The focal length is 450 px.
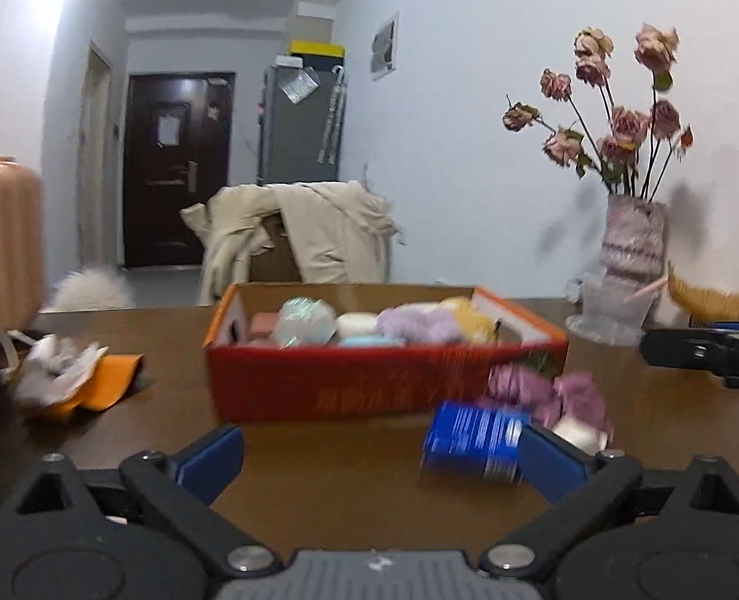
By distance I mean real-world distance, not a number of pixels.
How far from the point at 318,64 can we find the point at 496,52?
2.031 m

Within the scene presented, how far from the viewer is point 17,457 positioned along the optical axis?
0.837 ft

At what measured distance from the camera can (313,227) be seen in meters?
1.233

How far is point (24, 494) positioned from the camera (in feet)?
0.214

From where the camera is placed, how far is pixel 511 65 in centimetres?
123.8

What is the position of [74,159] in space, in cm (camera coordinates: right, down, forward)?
(-220.0, -107.2, 268.1)

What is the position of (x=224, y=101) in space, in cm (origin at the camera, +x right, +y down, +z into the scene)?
(-153.9, -211.8, 423.2)

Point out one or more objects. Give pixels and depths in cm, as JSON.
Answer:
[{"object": "blue packet", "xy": [474, 443], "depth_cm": 30.2}, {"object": "red cardboard box", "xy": [373, 392], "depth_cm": 36.9}, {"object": "jacket-draped chair", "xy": [301, 231], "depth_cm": 122.5}, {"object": "orange sheet", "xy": [112, 382], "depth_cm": 37.5}]

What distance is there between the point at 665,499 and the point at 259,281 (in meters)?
1.184

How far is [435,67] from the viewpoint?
1709 millimetres

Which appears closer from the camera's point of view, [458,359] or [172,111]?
[458,359]

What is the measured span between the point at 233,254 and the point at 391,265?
1.202 m

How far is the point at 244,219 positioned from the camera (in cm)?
117.0

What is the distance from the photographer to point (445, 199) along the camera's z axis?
170.9 cm

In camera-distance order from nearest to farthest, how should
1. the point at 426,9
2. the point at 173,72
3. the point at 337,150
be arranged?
the point at 426,9 < the point at 337,150 < the point at 173,72

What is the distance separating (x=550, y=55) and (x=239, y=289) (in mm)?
1095

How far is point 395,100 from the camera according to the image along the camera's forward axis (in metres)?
2.148

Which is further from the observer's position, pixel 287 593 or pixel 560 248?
pixel 560 248
